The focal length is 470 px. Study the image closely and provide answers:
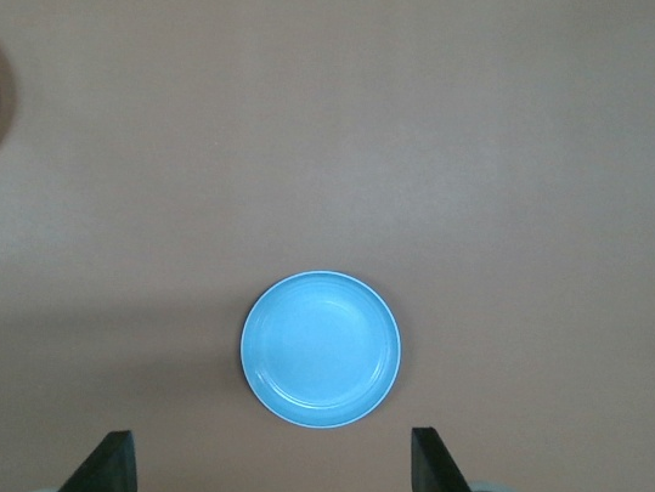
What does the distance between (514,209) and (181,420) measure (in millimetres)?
506

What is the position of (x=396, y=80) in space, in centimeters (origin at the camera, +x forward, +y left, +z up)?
(59.5, -8.5, 20.5)

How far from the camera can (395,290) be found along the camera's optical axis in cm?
60.0

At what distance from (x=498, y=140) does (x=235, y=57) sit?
1.130 feet

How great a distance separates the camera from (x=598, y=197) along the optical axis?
1.975 feet

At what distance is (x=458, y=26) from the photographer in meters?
0.595

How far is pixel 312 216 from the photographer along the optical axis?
1.956 ft

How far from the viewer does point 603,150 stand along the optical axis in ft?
1.972

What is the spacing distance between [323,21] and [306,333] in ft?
1.280

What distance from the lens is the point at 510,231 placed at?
0.601 m

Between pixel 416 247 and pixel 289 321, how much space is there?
18.5 cm

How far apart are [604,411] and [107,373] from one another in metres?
0.645

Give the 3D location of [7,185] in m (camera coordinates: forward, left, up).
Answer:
(0.587, 0.413, 0.079)

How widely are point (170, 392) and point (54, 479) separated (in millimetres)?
202

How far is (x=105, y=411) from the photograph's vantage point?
59.6 cm

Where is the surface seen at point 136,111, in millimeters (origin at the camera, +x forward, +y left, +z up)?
(589, 242, 171)

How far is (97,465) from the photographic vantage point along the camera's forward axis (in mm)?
119

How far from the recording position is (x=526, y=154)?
600 millimetres
